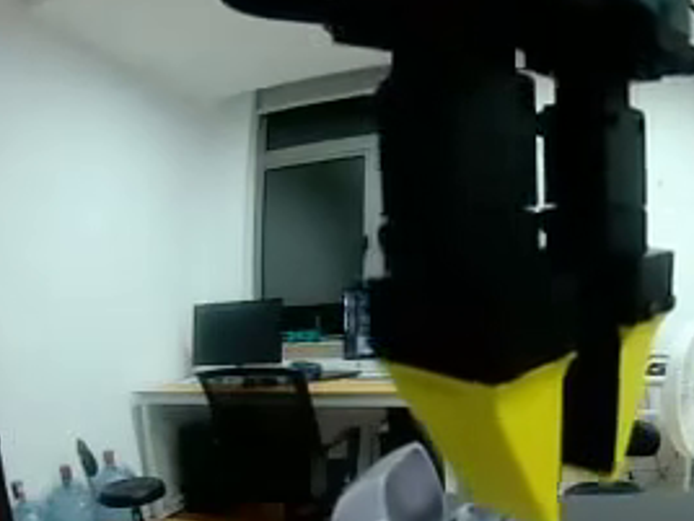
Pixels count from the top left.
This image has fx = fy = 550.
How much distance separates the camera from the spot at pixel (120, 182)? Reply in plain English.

The depth is 2.74 m.

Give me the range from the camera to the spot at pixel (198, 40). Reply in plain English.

2.69 m or so.

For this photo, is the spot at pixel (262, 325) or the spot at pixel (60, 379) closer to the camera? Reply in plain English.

The spot at pixel (60, 379) is nearer the lens.

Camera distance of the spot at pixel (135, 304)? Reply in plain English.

Its depth is about 2.78 m.

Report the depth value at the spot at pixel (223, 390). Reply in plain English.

Roughly 1.95 m from the viewpoint.

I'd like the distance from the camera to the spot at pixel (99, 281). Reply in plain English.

Roughly 2.56 m.

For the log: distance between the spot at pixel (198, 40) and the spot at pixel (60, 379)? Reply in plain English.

My estimate is 1.77 m.

